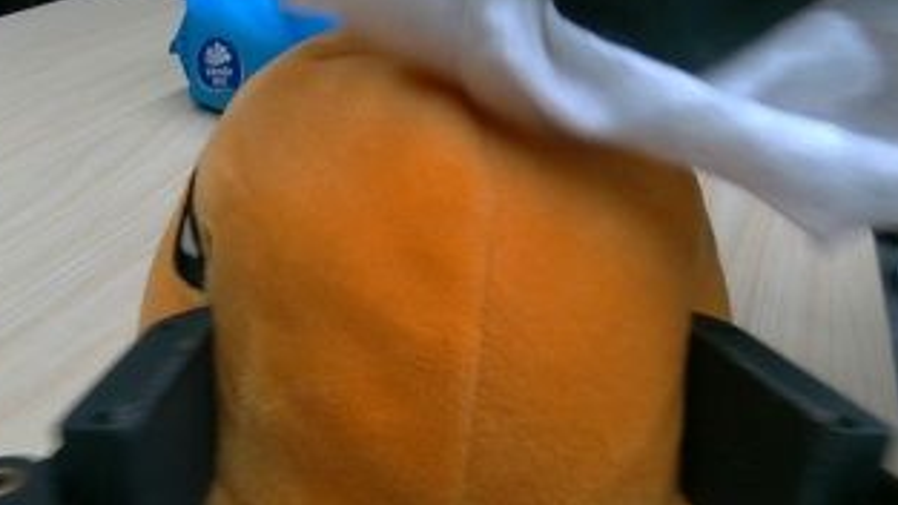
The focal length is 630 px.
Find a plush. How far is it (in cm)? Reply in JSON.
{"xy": [463, 265], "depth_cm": 6.7}
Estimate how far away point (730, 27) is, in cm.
6.4
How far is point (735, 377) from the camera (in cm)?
7.6
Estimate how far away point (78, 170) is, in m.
0.31
